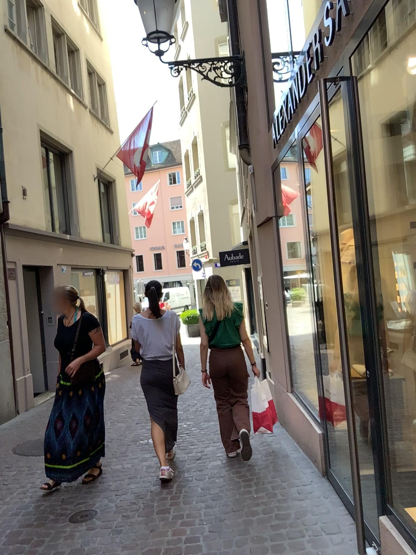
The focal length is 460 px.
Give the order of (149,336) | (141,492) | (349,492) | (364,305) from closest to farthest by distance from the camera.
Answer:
(364,305) < (349,492) < (141,492) < (149,336)

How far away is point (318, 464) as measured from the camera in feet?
11.1

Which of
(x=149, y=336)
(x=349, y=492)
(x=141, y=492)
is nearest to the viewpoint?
(x=349, y=492)

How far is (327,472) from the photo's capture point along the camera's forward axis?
3.28 metres

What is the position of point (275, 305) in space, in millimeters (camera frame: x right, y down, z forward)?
(660, 296, 4617)

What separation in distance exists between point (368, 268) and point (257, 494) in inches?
74.0

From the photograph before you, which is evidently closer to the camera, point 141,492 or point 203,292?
point 141,492

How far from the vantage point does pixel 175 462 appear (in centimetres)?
403

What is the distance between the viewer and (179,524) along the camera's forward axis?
2938 mm

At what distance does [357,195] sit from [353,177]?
0.28 feet

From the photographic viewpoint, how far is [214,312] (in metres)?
4.07

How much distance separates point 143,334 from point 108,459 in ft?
4.48

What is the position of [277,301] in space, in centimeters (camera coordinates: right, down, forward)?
(68, 25, 459)

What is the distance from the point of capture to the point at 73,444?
3.81 meters

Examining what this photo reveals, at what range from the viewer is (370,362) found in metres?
2.35

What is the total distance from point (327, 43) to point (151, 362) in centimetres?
272

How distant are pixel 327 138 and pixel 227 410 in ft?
8.81

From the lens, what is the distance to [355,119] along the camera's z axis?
7.18 feet

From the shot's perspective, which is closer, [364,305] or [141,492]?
[364,305]

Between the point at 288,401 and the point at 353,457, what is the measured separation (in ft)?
7.20

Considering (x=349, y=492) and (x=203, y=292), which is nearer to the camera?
(x=349, y=492)

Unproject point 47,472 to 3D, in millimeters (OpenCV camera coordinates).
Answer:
(-1320, 1611, 3801)

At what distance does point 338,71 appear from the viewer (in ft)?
7.59
